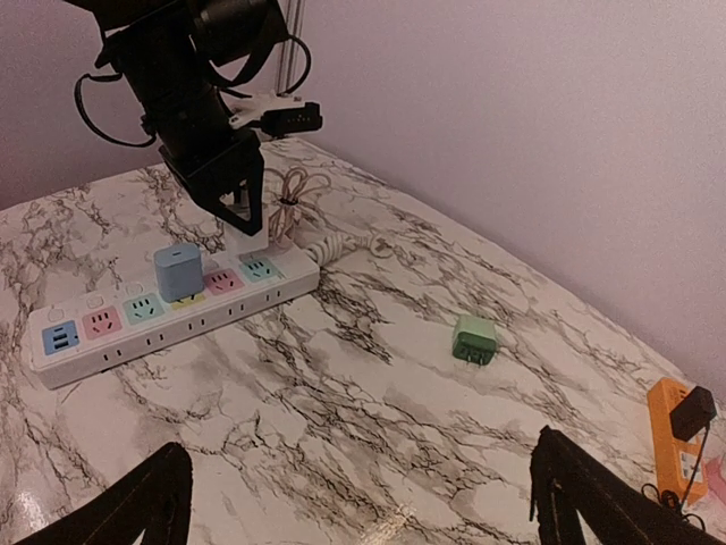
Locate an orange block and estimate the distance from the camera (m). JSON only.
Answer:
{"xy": [672, 443], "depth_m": 0.279}

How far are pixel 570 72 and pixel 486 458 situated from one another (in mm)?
490

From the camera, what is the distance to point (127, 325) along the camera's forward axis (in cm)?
30.1

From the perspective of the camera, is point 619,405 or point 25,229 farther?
point 25,229

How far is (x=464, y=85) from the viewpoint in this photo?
55.5 centimetres

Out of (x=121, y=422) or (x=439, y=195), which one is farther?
(x=439, y=195)

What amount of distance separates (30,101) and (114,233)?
1.010 feet

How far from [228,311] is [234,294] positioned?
0.017m

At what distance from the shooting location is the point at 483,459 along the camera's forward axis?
291mm

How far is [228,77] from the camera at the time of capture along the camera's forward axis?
640 millimetres

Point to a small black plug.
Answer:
(693, 411)

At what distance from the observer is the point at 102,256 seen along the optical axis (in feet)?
1.345

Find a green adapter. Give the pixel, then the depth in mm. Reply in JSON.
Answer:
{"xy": [474, 338], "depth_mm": 371}

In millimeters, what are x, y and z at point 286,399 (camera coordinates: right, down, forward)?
(-56, 108, 312)

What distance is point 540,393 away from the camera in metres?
0.357

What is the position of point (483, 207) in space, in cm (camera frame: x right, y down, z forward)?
(21.1, -10.1, 60.6)

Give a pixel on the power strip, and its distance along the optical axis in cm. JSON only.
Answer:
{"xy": [193, 324], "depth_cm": 33.5}

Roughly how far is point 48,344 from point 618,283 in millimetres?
683

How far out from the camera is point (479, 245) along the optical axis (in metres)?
0.577

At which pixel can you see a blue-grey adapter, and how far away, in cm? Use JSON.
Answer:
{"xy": [177, 273], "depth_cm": 32.2}

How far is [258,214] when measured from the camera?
345mm
